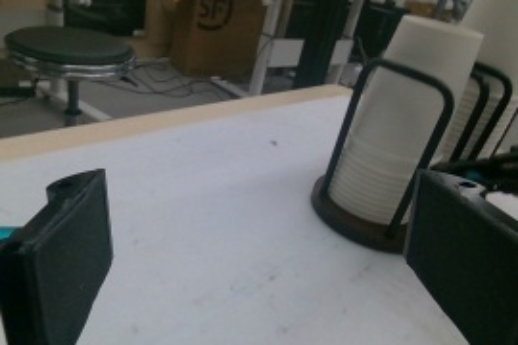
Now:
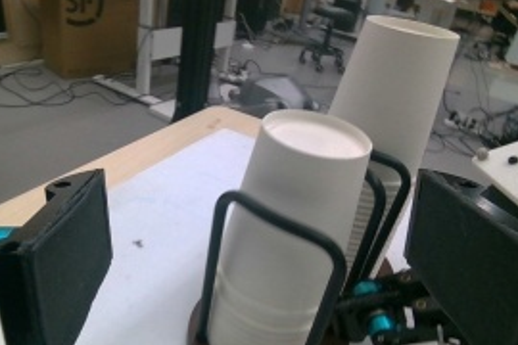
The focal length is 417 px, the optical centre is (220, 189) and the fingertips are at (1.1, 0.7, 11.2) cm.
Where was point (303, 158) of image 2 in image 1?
[434, 32]
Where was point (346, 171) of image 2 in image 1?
[464, 43]
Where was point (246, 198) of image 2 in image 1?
[387, 61]
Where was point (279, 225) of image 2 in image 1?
[408, 75]
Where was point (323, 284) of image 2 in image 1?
[432, 125]
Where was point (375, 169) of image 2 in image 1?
[484, 76]
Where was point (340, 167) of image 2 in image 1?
[460, 40]
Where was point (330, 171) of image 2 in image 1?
[451, 42]
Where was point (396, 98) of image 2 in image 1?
[509, 25]
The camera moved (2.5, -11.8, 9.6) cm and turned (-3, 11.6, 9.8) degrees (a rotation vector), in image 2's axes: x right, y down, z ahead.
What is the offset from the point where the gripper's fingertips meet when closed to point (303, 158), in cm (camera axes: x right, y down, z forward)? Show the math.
Match in image 1: (434, 32)
Lens distortion: small
Without the rotation = (434, 32) rotated by (3, -11.6, -9.8) degrees = (311, -7)
Parallax in y = -7 - 158 = -165 px
Pixels from centre = -7 - 189 = -196 px
Depth = (focal length * move down - pixels from centre * move ahead) / parallax = (417 * (-11.8) - (-196) * 9.6) / (-165) = (-4920.6 - (-1881.6)) / (-165) = -3039 / (-165) = 18.4 cm
Right of the camera = (x - centre x) * depth / focal length = (303 - 220) * 18.4 / 417 = 3.7 cm
Down from the camera = (y - centre y) * depth / focal length = (158 - 189) * 18.4 / 417 = -1.4 cm
From the fingertips = (right, down, depth) - fingertips = (3.7, -1.4, 18.4) - (1.1, 0.7, 11.2) = (2.6, -2.1, 7.2) cm
Between the fingers? no
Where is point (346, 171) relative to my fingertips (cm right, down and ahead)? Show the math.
Match in image 1: (464, 43)
Lens distortion: small
Without the rotation = (464, 43) rotated by (3, -11.6, -9.8) degrees = (338, 1)
Parallax in y = 1 - 171 = -170 px
Pixels from centre = 1 - 189 = -188 px
Depth = (focal length * move down - pixels from centre * move ahead) / parallax = (417 * (-11.8) - (-188) * 9.6) / (-170) = (-4920.6 - (-1804.8)) / (-170) = -3115.8 / (-170) = 18.3 cm
Right of the camera = (x - centre x) * depth / focal length = (346 - 220) * 18.3 / 417 = 5.5 cm
Down from the camera = (y - centre y) * depth / focal length = (171 - 189) * 18.3 / 417 = -0.8 cm
From the fingertips = (right, down, depth) - fingertips = (5.5, -0.8, 18.3) - (1.1, 0.7, 11.2) = (4.4, -1.5, 7.1) cm
Between the fingers? no
